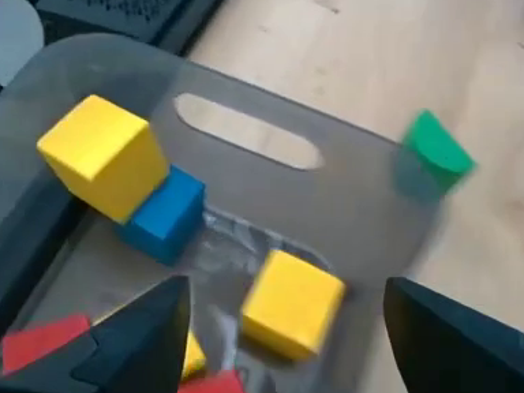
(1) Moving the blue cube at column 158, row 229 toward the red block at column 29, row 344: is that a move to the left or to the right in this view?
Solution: left
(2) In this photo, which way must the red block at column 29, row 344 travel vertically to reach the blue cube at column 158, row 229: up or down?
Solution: up
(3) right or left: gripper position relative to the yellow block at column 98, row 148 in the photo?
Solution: right
